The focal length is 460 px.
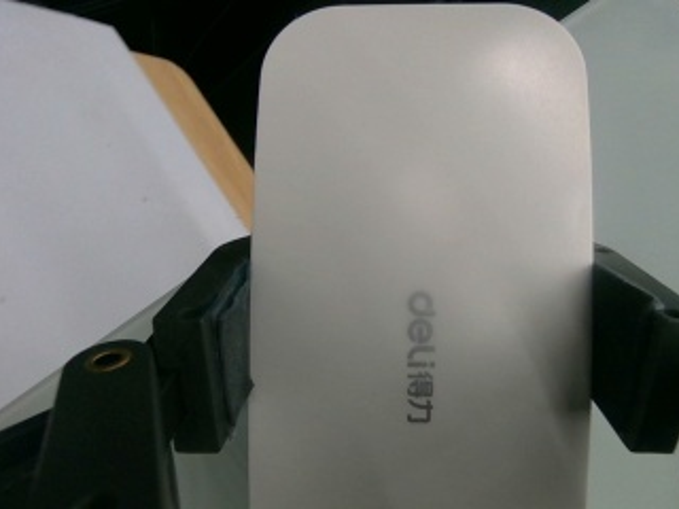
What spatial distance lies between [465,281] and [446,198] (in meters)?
0.01

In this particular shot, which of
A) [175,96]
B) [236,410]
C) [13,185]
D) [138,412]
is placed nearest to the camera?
[138,412]

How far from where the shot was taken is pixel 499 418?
7.3 cm

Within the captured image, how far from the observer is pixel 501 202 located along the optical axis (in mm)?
74

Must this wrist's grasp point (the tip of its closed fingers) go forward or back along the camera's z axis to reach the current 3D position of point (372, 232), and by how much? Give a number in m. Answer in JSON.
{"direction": "back", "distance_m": 0.036}

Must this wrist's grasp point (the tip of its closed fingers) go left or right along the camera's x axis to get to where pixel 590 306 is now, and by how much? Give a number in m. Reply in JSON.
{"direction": "right", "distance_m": 0.024}

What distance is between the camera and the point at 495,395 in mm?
73

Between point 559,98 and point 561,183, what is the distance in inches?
0.56

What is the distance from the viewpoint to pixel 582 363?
71 mm

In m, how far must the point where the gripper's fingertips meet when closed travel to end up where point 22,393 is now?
0.19

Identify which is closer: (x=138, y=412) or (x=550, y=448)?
(x=138, y=412)

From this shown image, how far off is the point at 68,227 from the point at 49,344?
74mm

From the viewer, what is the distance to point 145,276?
11.47 inches

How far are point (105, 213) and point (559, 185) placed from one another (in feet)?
0.94

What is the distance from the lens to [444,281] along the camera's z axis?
0.07m

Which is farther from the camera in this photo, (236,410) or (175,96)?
(175,96)

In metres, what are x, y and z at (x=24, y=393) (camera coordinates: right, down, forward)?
(-0.136, 0.060, 0.209)

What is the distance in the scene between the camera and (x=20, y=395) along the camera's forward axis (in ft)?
0.68

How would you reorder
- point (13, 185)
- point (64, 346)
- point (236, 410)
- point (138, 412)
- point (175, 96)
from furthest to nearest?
point (175, 96), point (13, 185), point (64, 346), point (236, 410), point (138, 412)

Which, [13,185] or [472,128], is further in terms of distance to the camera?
[13,185]

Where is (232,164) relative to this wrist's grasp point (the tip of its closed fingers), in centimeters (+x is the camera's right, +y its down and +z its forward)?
(-11.7, -9.2, 33.3)

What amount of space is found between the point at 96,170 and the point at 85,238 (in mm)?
57

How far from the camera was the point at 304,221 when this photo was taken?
0.08 meters

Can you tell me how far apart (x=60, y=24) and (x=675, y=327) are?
43.8cm

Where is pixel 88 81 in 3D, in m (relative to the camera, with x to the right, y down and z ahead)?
(-0.183, -0.127, 0.350)

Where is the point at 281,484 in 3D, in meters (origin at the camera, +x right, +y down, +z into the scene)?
(-0.010, 0.039, 0.079)

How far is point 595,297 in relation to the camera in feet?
0.24
